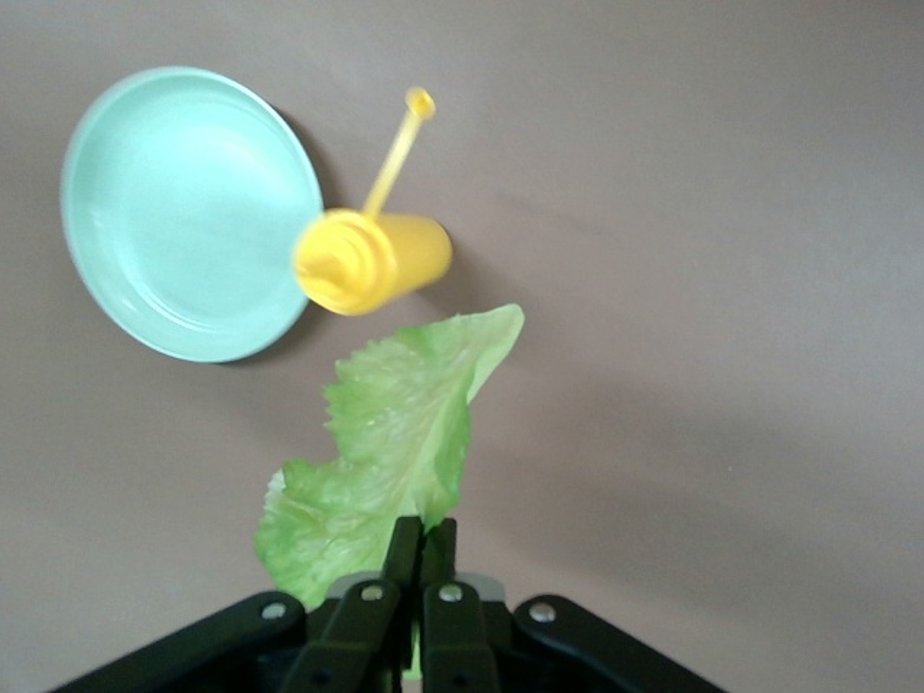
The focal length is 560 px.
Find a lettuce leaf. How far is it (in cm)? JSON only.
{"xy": [399, 400], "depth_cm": 17.1}
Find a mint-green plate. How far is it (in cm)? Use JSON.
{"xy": [191, 195], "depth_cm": 40.4}
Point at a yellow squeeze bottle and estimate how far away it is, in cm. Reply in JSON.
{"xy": [364, 259], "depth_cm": 24.5}
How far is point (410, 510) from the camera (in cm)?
16.3
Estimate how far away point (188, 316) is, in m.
0.42
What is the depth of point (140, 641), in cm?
51.0
